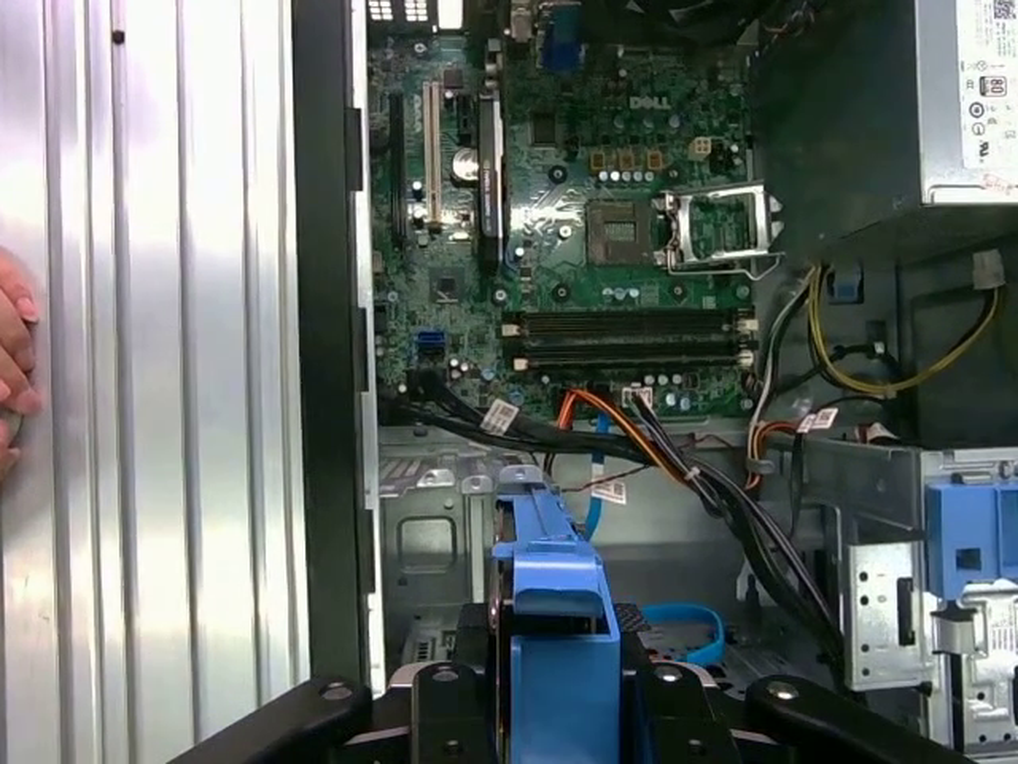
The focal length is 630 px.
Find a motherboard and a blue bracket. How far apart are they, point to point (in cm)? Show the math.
Motherboard: pixel (535, 159), depth ≈ 40.1 cm
Blue bracket: pixel (563, 675), depth ≈ 11.9 cm
Gap across the image ≈ 20.1 cm
Depth gap = 40.1 - 11.9 = 28.2 cm
Distance = √(gap across the image² + depth gap²) = √(20.1² + 28.2²) = 34.6 cm
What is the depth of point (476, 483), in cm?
25.3
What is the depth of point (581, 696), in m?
0.118
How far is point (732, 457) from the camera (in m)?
0.414
